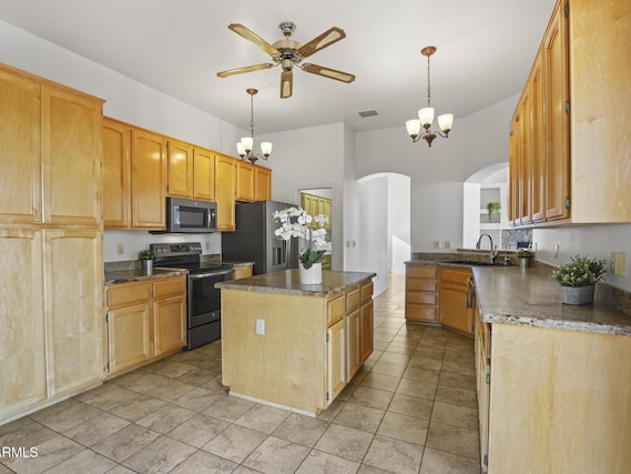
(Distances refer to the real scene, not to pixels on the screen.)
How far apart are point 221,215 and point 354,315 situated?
257 cm

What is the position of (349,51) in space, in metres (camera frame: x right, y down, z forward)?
(0.32, -1.70, 3.06)

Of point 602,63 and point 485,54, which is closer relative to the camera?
point 602,63

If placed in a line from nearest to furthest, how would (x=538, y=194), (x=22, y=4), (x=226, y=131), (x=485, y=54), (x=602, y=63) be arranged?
(x=602, y=63) < (x=538, y=194) < (x=22, y=4) < (x=485, y=54) < (x=226, y=131)

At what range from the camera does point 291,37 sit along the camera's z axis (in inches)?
110

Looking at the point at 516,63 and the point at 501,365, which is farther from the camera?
the point at 516,63

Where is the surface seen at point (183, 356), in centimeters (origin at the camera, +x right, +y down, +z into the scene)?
(-138, 125, 345)

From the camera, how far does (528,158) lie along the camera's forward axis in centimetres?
232

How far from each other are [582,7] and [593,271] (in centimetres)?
119

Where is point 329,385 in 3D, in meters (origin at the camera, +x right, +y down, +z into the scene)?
(0.10, 1.03, 2.30)

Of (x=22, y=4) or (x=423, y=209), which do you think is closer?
(x=22, y=4)

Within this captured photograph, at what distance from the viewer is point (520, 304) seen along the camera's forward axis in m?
1.67

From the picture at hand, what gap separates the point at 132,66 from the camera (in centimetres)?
333

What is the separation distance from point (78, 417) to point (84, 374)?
408mm

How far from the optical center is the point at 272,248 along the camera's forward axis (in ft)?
15.2

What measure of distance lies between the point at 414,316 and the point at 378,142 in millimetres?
2808

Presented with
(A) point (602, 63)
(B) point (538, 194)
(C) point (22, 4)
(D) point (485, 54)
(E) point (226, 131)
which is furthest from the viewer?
(E) point (226, 131)

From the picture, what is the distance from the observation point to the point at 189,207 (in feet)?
12.9

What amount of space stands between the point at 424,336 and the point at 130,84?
4450 mm

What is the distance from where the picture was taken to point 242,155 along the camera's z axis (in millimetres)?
4160

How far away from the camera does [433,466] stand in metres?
1.82

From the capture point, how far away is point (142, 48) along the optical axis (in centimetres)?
300

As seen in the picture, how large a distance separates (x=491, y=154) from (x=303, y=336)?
12.2ft
